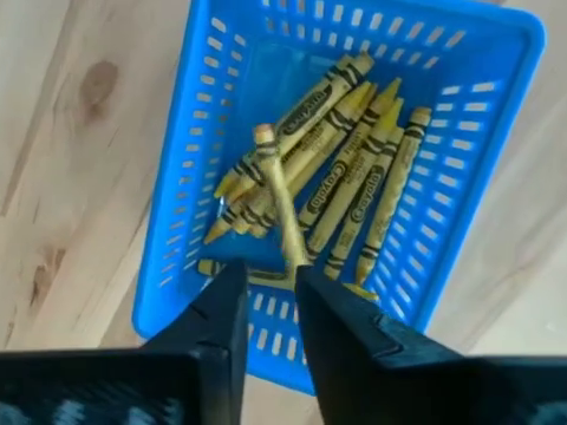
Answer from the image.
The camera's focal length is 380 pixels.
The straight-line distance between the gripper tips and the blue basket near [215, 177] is 10 cm.
